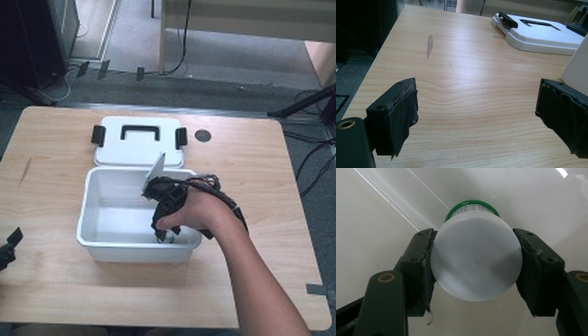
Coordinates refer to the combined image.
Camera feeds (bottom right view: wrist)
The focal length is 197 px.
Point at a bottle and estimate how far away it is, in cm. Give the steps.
Pixel: (474, 257)
Edge pixels: (443, 223), (508, 288)
Size in pixels = √((508 − 443)² + (288 − 223)²) = 92 px
True size ≈ 4.1 cm
Distance = focal length × true size / size in pixels = 197 × 4.1 / 92 = 8.8 cm
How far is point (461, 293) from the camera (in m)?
0.089
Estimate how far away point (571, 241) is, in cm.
14.6
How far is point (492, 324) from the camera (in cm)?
13.5
